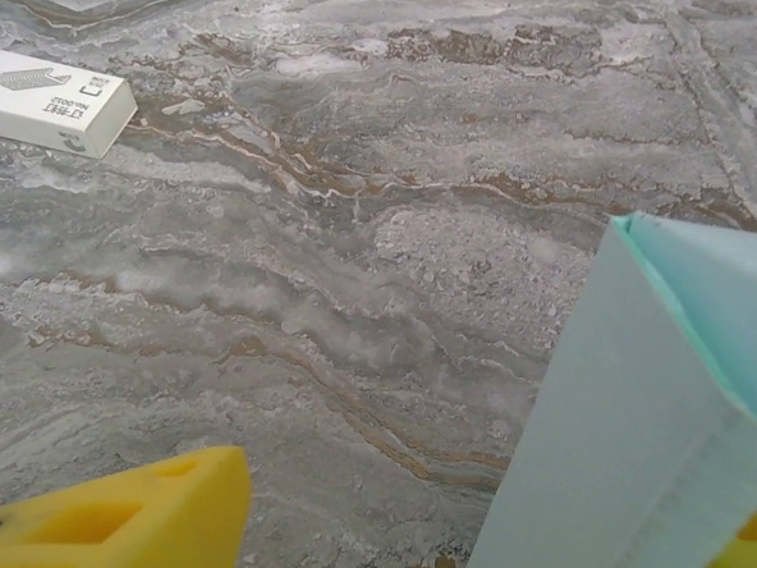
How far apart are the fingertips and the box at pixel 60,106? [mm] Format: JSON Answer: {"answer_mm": 186}
